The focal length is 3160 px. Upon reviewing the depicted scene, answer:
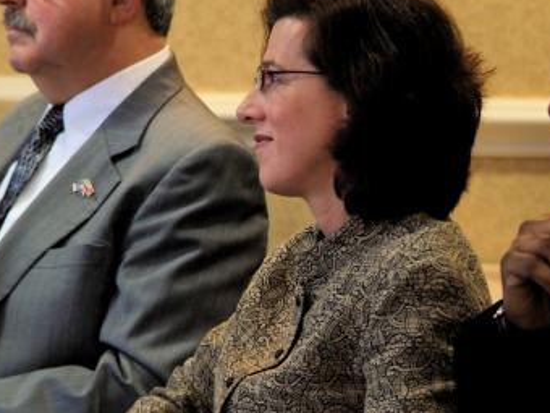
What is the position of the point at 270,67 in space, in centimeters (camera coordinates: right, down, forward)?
(-1, -19, 440)

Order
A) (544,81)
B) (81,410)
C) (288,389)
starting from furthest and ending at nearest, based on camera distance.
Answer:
(544,81)
(81,410)
(288,389)

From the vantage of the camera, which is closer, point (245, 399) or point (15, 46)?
point (245, 399)

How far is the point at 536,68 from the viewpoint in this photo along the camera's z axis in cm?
742

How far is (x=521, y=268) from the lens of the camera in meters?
3.55

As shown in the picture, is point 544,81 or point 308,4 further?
point 544,81

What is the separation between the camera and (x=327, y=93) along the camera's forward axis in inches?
169

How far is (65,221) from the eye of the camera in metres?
5.37

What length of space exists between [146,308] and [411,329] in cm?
125

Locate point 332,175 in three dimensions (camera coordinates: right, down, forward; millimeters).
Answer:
(78, -42, 4316)

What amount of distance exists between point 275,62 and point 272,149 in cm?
12

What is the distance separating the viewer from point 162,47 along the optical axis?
5.86m

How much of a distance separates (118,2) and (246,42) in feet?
5.68

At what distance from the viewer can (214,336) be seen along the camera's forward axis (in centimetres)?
460

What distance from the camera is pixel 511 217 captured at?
296 inches

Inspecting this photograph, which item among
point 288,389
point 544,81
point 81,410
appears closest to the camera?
point 288,389

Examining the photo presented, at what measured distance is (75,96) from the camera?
5722mm

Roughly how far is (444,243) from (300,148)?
14.0 inches

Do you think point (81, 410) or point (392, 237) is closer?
point (392, 237)

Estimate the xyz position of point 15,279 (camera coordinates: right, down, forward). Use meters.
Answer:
(-0.44, 0.12, 5.36)

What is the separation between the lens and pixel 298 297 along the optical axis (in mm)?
4228

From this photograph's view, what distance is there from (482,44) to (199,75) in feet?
2.22

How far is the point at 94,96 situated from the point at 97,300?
53cm
